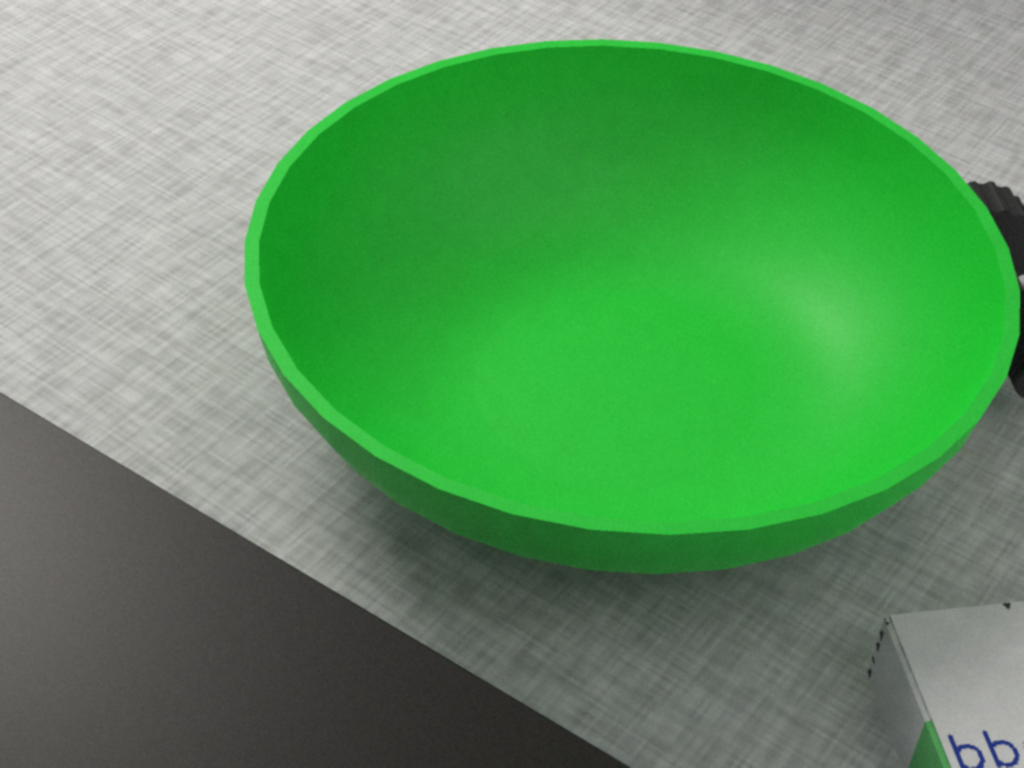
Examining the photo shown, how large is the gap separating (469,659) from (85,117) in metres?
0.212

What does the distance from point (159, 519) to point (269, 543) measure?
0.053m

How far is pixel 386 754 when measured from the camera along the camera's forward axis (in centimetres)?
25.7

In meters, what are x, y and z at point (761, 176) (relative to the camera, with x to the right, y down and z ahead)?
(0.062, -0.051, 0.405)

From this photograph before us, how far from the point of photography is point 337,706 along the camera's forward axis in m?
0.263

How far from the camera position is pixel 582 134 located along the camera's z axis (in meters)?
0.412

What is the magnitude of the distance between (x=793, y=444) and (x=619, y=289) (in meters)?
0.063

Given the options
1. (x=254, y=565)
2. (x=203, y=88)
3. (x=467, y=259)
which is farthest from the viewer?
(x=203, y=88)

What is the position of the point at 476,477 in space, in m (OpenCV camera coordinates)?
(-0.008, 0.020, 0.351)

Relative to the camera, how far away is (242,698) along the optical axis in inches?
10.36

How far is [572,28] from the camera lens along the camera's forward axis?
493 millimetres

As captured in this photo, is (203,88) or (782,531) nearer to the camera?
(782,531)

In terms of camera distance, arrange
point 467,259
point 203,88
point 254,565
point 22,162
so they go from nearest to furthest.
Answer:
point 254,565 < point 467,259 < point 22,162 < point 203,88

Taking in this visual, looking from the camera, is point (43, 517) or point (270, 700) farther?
point (43, 517)

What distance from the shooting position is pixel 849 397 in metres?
0.367

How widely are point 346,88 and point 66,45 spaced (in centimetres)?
8.5

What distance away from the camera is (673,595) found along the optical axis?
0.335m

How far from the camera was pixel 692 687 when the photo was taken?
0.319 meters

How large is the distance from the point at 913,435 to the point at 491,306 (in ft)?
0.348

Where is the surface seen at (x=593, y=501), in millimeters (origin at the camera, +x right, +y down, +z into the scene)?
(17, 25, 347)

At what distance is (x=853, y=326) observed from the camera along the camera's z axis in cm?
38.1

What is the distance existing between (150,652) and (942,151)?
0.279m

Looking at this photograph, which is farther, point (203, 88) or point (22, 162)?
point (203, 88)
